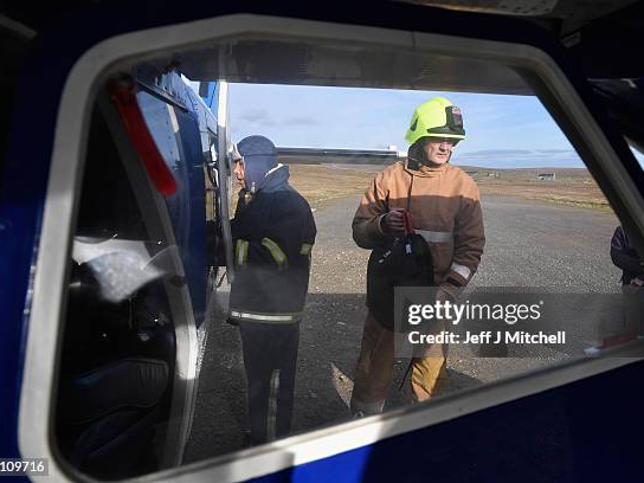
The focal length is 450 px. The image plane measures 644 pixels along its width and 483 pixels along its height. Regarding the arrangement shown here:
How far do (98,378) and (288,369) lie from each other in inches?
38.5

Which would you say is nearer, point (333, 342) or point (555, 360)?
point (555, 360)

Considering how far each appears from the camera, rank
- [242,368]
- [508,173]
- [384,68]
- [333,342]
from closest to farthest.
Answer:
[384,68] → [508,173] → [333,342] → [242,368]

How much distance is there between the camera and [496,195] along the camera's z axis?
1.68 metres

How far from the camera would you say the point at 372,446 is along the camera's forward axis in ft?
2.96

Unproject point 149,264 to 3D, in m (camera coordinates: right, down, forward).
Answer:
(-0.56, 0.08, 1.47)

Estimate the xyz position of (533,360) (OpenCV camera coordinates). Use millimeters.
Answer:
(574, 323, 1199)

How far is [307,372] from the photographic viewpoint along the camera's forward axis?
2173mm

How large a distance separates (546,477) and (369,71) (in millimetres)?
1059

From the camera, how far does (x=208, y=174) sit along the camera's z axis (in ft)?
10.4

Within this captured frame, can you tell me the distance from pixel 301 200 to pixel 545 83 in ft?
4.24

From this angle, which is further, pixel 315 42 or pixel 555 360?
pixel 555 360

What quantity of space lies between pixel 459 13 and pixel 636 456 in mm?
1133

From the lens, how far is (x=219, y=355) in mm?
2714

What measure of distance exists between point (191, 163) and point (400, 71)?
5.87ft

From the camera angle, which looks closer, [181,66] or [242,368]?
[181,66]

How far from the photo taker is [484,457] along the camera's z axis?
1001 mm

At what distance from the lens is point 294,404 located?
1604mm

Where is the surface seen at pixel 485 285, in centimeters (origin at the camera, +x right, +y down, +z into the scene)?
(63, 17, 171)

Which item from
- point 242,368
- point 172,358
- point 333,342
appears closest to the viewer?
point 172,358

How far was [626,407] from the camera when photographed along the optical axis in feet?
3.51

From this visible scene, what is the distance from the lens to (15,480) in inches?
29.0

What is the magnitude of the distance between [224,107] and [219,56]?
2.65 feet
